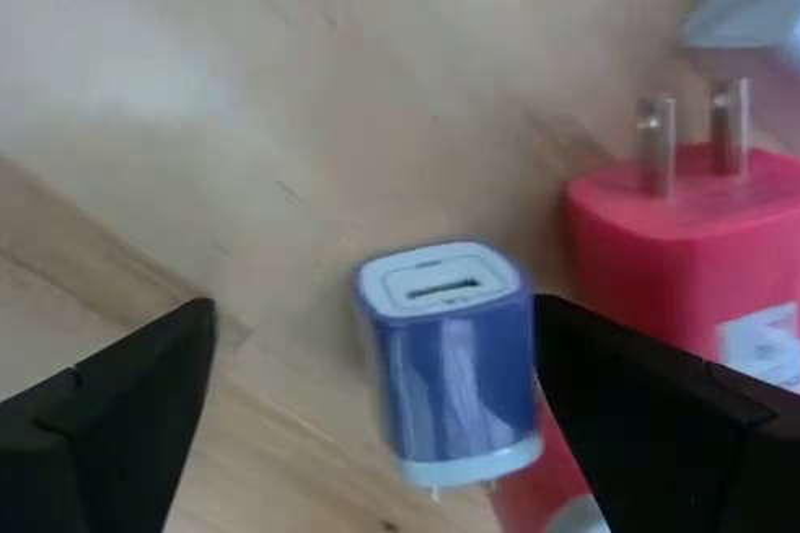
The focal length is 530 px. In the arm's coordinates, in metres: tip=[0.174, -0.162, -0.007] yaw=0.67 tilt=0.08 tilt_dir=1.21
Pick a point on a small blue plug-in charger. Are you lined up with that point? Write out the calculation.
Small blue plug-in charger: pixel (443, 295)
Spot straight below the gripper: (385, 326)
Offset right in the image ≈ 0.007 m
Offset up in the image ≈ 0.014 m
Image right, in the arm's axes = (cos(yaw), sin(yaw)) = (cos(0.67), sin(0.67)) = (0.784, 0.621)
Image up, in the arm's axes = (-sin(yaw), cos(yaw)) = (-0.621, 0.784)
Move = offset right × image right + offset up × image up = 0.007 × (0.784, 0.621) + 0.014 × (-0.621, 0.784) = (-0.003, 0.015) m
Goal = tip + move = (0.174, -0.162) + (-0.003, 0.015) = (0.171, -0.147) m
Distance to move = √((-0.003)² + 0.015²) = 0.015 m
Lined up (within 0.02 m)? 0.015 < 0.02, so yes
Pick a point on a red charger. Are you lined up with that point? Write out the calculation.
Red charger: pixel (712, 222)
Spot straight below the gripper: (385, 326)
Offset right in the image ≈ 0.045 m
Offset up in the image ≈ 0.028 m
Image right, in the arm's axes = (cos(yaw), sin(yaw)) = (cos(0.67), sin(0.67)) = (0.784, 0.621)
Image up, in the arm's axes = (-sin(yaw), cos(yaw)) = (-0.621, 0.784)
Move = offset right × image right + offset up × image up = 0.045 × (0.784, 0.621) + 0.028 × (-0.621, 0.784) = (0.018, 0.050) m
Goal = tip + move = (0.174, -0.162) + (0.018, 0.050) = (0.192, -0.112) m
Distance to move = √(0.018² + 0.050²) = 0.053 m
Lined up (within 0.02 m)? 0.053 ≥ 0.02, so no
